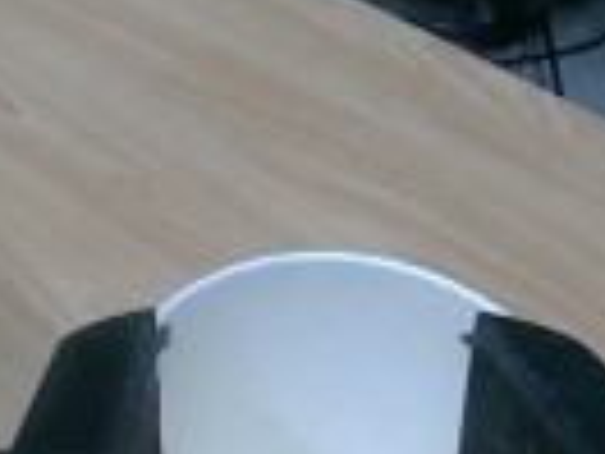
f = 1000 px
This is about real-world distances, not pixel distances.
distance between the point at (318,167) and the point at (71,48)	14 cm
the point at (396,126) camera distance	45 cm
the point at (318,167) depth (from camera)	42 cm
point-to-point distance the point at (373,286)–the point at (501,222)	20 cm
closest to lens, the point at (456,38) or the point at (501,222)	the point at (501,222)
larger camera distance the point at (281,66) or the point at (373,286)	the point at (281,66)
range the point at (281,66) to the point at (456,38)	131 cm
